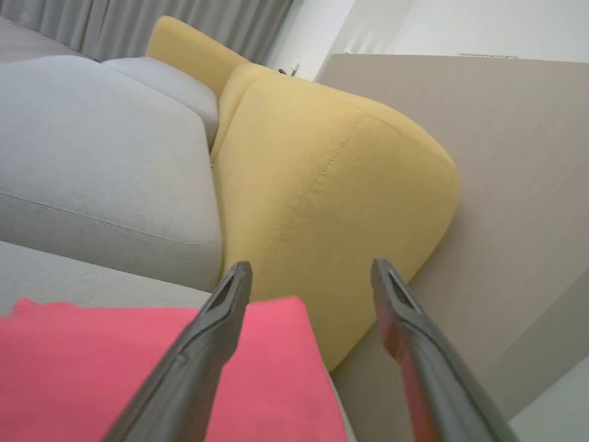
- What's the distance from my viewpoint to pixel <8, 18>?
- 2613 mm.
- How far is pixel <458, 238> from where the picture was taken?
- 526 mm.
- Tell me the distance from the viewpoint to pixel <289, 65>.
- 2207 mm.
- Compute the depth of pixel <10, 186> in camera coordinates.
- 399 mm.
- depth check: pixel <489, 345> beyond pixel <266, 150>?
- No.
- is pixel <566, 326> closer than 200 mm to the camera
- No.
